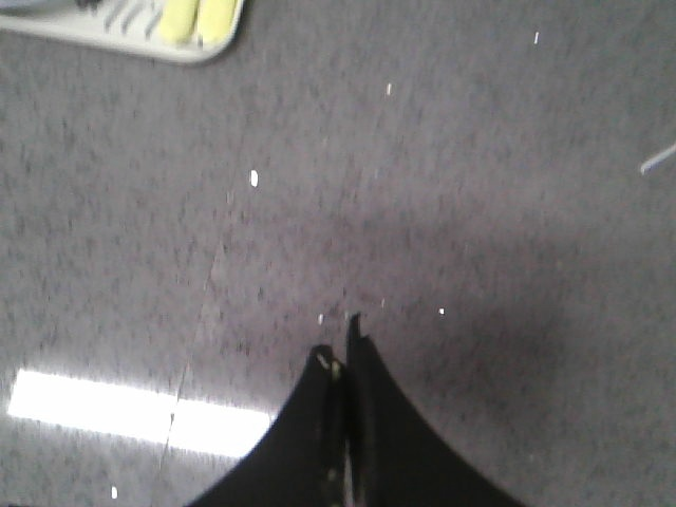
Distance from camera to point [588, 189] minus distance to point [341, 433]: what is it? 27.0cm
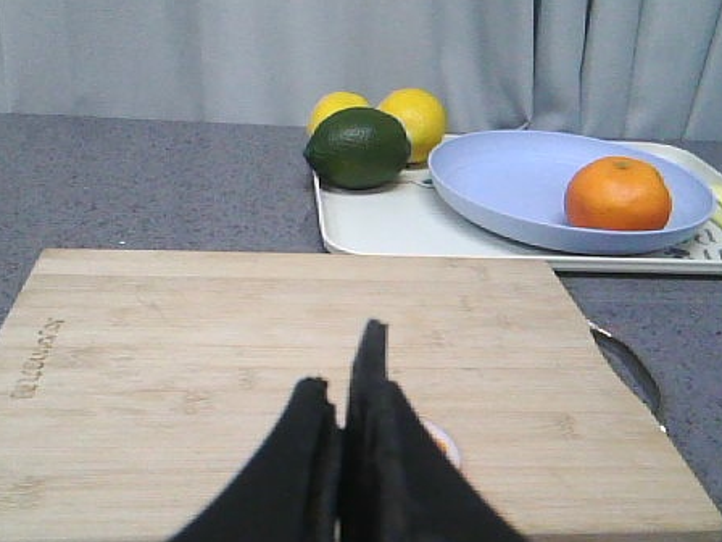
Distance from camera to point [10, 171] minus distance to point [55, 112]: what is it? -13.5cm
